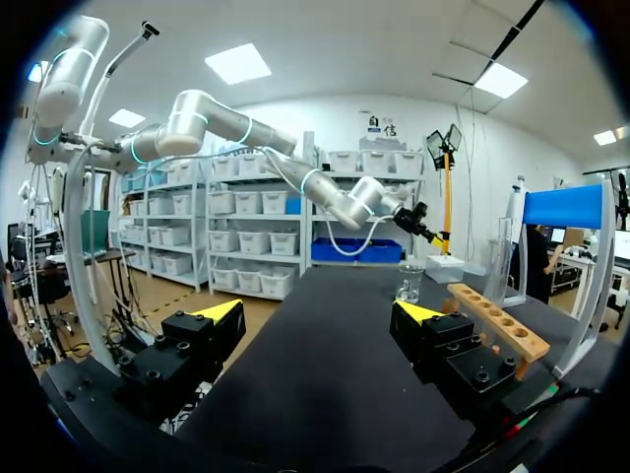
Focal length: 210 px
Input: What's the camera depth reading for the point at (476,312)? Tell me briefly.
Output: 0.21 m or so.
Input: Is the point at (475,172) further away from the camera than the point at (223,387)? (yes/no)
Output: Yes.
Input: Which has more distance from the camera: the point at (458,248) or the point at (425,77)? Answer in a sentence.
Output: The point at (458,248) sits farther back.
